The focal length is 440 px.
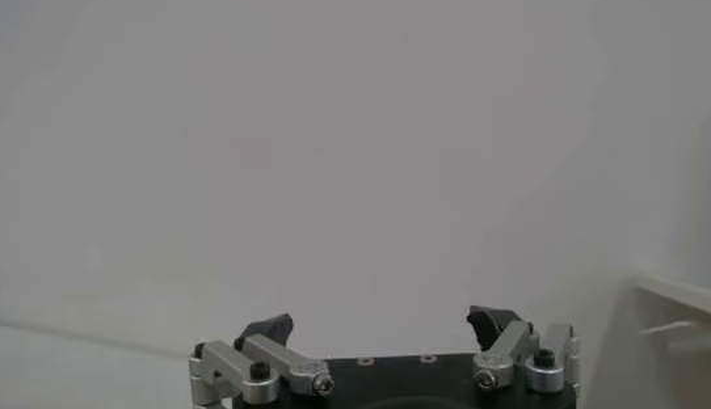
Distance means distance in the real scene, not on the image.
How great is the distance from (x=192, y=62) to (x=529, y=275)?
0.512m

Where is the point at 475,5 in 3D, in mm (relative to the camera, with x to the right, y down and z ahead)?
(149, -245, 541)

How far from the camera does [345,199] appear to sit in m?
0.560

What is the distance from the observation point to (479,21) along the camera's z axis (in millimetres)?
542

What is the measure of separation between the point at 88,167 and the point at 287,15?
32.0 cm

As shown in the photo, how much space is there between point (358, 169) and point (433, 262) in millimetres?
155

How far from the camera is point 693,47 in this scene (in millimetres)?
542

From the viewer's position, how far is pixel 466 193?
0.558 meters

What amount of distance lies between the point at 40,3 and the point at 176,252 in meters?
0.352

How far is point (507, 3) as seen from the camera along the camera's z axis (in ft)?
1.772

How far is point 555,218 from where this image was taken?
559 millimetres

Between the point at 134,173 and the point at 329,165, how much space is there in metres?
0.252

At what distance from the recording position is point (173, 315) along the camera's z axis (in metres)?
0.572

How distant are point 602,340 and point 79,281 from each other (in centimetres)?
69.6

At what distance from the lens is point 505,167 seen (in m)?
0.555

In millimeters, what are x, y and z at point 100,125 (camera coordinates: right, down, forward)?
(-325, -101, 557)

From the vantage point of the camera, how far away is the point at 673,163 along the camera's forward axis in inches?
21.77

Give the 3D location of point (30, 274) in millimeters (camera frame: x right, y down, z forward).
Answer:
(-422, 91, 563)
